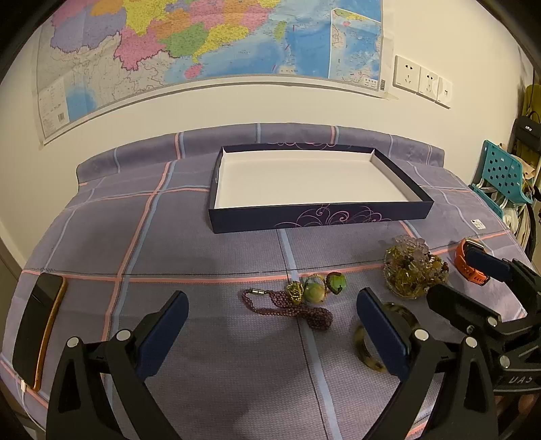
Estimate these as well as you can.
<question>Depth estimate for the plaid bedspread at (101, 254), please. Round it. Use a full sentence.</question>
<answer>From where the picture was taken, the plaid bedspread at (101, 254) is about 0.19 m away.</answer>
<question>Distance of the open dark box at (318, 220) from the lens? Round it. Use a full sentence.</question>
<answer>The depth of the open dark box at (318, 220) is 0.22 m.</answer>
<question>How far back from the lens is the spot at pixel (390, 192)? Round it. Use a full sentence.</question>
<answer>Relative to the camera, the spot at pixel (390, 192) sits at a depth of 0.29 m.</answer>
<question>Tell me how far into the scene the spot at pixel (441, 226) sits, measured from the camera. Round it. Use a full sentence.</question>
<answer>The spot at pixel (441, 226) has a depth from the camera of 0.23 m.</answer>
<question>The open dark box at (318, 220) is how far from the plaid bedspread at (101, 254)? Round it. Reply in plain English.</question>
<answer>Straight-line distance, the plaid bedspread at (101, 254) to the open dark box at (318, 220): 0.26 m.</answer>
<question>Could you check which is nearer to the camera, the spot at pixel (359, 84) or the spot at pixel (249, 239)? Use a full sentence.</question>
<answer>Looking at the spot at pixel (359, 84) and the spot at pixel (249, 239), what sits nearer the lens is the spot at pixel (249, 239).</answer>
